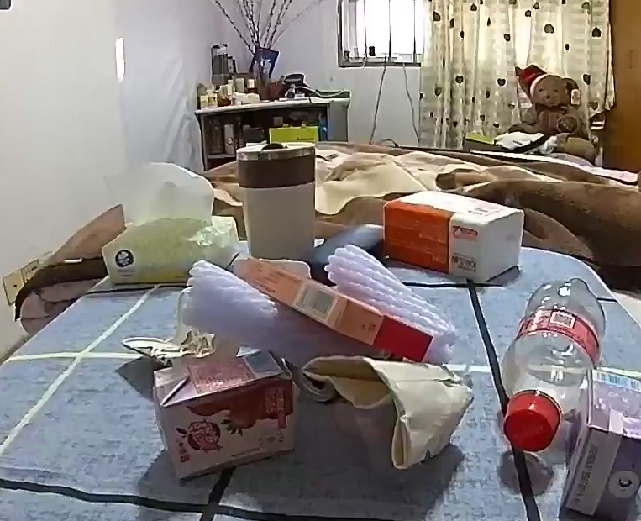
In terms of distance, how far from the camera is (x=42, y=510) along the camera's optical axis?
22.8 cm

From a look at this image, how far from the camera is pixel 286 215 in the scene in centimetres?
55.5

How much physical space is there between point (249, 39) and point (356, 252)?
282.5 centimetres

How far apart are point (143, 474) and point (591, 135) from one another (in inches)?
111.93

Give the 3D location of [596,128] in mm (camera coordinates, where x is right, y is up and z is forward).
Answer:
(1450, 808, 2496)

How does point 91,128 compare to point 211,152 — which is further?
point 211,152

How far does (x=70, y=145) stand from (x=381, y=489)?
181.2cm

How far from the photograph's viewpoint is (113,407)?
32.4 centimetres

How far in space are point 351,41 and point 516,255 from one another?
257.3 cm

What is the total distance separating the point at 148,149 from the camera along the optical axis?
7.207 feet

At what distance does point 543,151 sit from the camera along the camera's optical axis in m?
2.377

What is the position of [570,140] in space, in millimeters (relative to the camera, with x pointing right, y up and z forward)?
(1252, 690, 2426)

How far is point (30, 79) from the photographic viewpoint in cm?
145.2

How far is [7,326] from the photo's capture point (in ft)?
4.586

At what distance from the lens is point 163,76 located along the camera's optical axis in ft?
7.469

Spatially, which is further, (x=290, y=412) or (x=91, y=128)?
(x=91, y=128)

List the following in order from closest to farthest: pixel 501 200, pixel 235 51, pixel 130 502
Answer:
pixel 130 502 < pixel 501 200 < pixel 235 51

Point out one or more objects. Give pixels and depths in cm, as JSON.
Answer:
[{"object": "pink strawberry milk carton", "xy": [225, 423], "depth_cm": 25.6}, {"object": "purple drink carton", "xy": [609, 444], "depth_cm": 19.4}, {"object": "red cap", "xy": [533, 423], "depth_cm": 24.1}, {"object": "flat red box", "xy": [338, 310], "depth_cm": 22.5}, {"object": "crumpled beige paper bag", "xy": [410, 405], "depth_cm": 21.4}]
